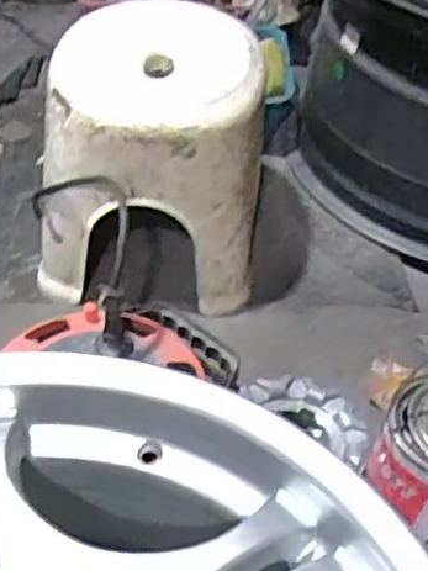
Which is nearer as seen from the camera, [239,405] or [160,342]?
[239,405]

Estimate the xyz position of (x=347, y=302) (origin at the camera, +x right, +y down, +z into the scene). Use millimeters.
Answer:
(151, 22, 884)

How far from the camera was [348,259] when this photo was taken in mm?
941

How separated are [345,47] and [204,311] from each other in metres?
0.354

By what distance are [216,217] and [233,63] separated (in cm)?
15.4

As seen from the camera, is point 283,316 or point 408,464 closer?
point 408,464

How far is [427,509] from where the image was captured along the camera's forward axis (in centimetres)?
60.0

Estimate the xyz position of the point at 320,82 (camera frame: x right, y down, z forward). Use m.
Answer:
(0.132, -0.252, 1.001)

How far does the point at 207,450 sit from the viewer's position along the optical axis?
48.8 centimetres

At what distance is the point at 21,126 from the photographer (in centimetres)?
111.4

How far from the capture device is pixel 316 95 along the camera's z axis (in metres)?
1.010

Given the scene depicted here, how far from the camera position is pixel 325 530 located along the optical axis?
17.45 inches

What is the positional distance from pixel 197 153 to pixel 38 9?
68.7 centimetres

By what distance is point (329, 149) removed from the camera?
0.995 meters

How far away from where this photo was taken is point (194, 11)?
875mm

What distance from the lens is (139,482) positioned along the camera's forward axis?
502mm

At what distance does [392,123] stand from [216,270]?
273mm

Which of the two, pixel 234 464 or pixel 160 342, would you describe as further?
pixel 160 342

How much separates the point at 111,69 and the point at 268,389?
0.361 m

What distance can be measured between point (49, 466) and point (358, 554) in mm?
210

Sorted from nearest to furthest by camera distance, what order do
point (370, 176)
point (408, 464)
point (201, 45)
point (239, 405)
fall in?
point (239, 405), point (408, 464), point (201, 45), point (370, 176)

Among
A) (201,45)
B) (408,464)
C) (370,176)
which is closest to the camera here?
(408,464)

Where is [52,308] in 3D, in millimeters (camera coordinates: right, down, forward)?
(-182, 27, 856)
